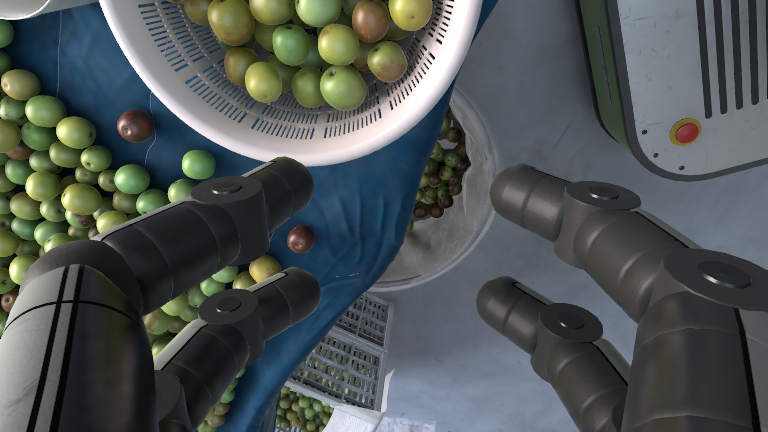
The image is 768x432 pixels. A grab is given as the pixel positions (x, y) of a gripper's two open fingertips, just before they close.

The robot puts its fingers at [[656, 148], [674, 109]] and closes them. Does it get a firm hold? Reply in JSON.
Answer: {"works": false, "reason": "misses"}

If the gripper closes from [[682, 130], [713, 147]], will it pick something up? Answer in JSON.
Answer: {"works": false, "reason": "finger_hits_object"}

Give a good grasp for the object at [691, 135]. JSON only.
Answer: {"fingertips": [[671, 146], [699, 117]]}

